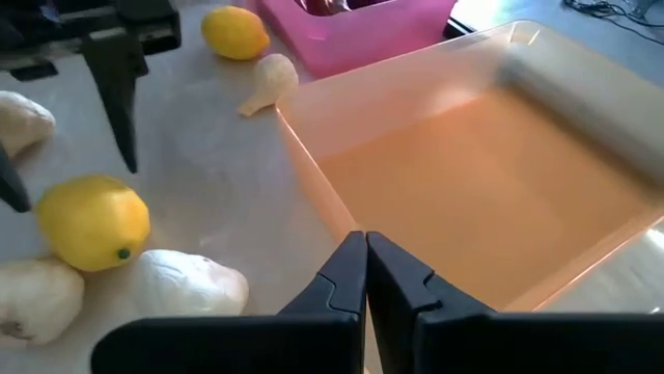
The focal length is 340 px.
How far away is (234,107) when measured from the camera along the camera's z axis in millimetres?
317

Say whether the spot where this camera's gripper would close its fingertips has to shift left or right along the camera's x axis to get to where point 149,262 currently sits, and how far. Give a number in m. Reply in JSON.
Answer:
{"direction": "left", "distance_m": 0.107}

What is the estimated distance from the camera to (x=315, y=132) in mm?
257

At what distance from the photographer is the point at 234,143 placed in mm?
287

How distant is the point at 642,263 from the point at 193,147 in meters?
0.348

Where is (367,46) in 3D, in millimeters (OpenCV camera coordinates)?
(30, -144, 341)

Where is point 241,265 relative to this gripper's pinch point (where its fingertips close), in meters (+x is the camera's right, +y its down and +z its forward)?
(-0.074, 0.032, 0.112)

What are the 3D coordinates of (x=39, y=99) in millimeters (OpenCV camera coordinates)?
(-282, -84, 315)

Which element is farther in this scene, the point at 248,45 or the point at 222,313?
the point at 248,45

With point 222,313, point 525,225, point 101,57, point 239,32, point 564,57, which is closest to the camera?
point 222,313

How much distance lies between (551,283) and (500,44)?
0.695ft

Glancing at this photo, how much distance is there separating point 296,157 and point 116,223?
4.47 inches

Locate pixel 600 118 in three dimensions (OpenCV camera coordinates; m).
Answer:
(0.223, -0.059, 0.283)

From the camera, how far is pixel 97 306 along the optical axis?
0.201 meters

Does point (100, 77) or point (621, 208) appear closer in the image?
point (100, 77)

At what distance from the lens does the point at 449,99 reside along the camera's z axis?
12.36 inches

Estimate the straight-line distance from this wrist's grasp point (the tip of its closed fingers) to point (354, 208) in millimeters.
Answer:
142

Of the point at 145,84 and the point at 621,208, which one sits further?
the point at 145,84

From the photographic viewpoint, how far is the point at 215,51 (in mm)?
354

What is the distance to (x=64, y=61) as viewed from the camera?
35.5 cm

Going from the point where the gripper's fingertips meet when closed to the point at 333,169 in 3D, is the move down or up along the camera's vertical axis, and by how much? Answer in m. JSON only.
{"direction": "up", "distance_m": 0.033}

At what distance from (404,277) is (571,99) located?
1.030 feet

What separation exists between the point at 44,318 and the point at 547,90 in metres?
0.408

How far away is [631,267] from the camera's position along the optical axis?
0.228 metres

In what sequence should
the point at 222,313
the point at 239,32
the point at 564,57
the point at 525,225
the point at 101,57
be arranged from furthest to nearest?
the point at 239,32, the point at 564,57, the point at 525,225, the point at 101,57, the point at 222,313

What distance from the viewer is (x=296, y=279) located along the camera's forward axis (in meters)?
0.217

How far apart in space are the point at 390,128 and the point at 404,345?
0.249 m
